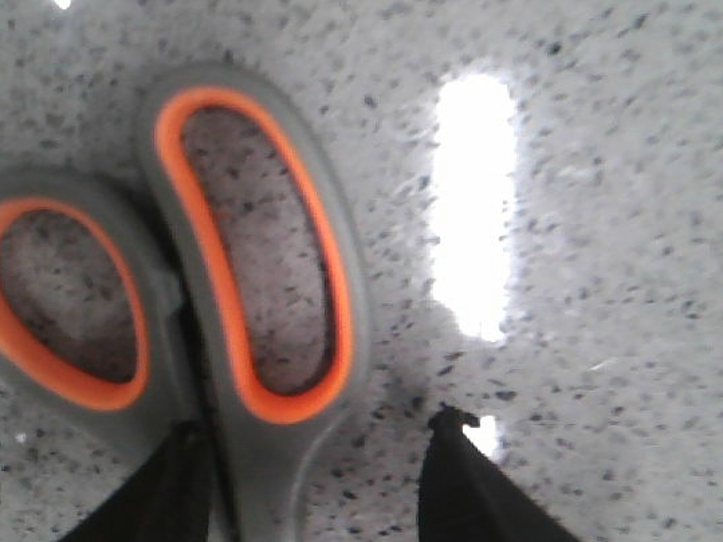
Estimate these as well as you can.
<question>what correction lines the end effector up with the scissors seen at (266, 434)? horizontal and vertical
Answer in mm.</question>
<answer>9 mm left, 1 mm up.</answer>
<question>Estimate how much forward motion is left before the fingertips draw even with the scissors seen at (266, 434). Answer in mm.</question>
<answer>10 mm.</answer>
